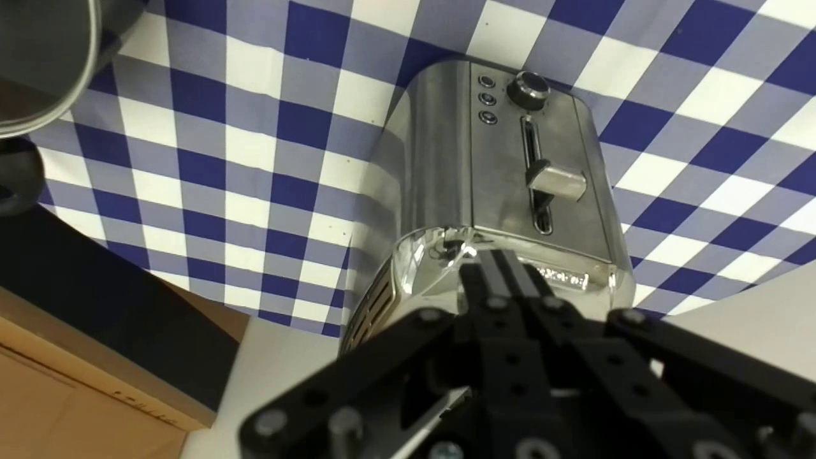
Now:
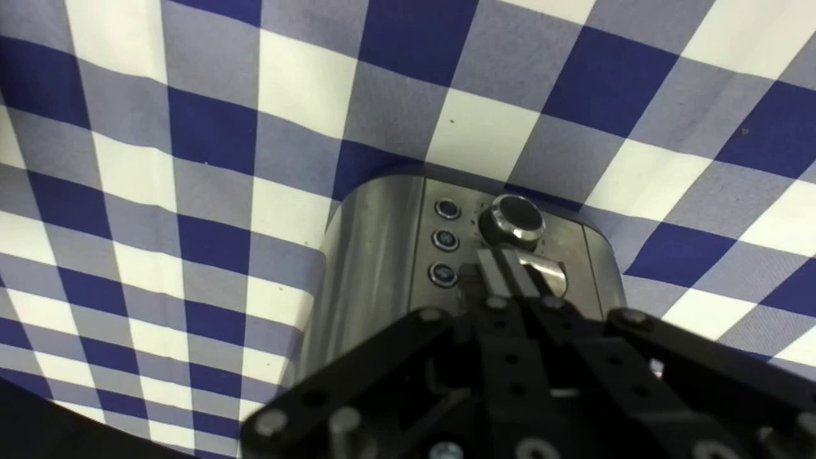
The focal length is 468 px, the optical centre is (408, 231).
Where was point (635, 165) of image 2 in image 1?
[608, 56]
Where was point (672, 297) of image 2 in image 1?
[631, 159]
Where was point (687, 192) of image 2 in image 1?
[642, 76]
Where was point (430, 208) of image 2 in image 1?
[475, 80]
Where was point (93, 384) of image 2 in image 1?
[185, 252]
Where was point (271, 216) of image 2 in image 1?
[349, 100]
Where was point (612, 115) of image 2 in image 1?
[595, 19]
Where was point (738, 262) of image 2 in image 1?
[675, 130]
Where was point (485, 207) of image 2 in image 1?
[510, 81]
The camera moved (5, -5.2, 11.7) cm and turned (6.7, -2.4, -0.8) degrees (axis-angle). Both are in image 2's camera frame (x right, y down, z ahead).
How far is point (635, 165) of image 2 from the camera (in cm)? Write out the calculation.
In image 1: (608, 56)
Lens distortion: small
With the camera's turn undone = (608, 56) rotated by (-6.7, 2.4, 0.8) degrees = (626, 116)
Parallax in y = 116 - 165 = -49 px
Pixels from centre = 116 - 231 = -115 px
Depth = (focal length * move down - pixels from centre * move ahead) / parallax = (468 * (-5.2) - (-115) * 11.7) / (-49) = (-2433.6 - (-1345.5)) / (-49) = -1088.1 / (-49) = 22.2 cm
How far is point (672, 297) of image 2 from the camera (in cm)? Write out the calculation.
In image 1: (631, 159)
Lens distortion: small
With the camera's turn undone = (631, 159) rotated by (-6.7, 2.4, 0.8) degrees = (654, 217)
Parallax in y = 217 - 297 = -80 px
Pixels from centre = 217 - 231 = -14 px
Depth = (focal length * move down - pixels from centre * move ahead) / parallax = (468 * (-5.2) - (-14) * 11.7) / (-80) = (-2433.6 - (-163.8)) / (-80) = -2269.8 / (-80) = 28.4 cm
